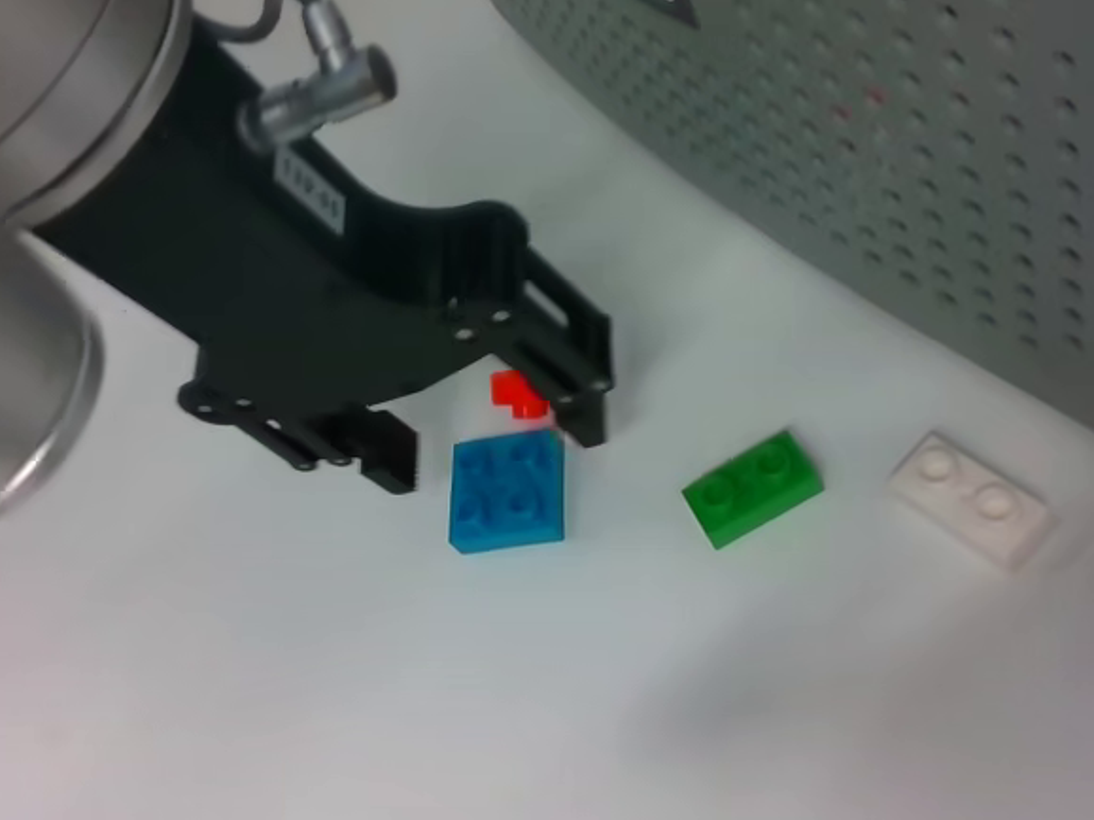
The span of the white block at pixel (987, 511) from edge to edge is 0.016 m.
Taking depth into account, the blue block at pixel (509, 478) and the white block at pixel (987, 511) are 0.121 m apart.
In the depth comparison of the blue block at pixel (509, 478) and the white block at pixel (987, 511), the closer one is the white block.
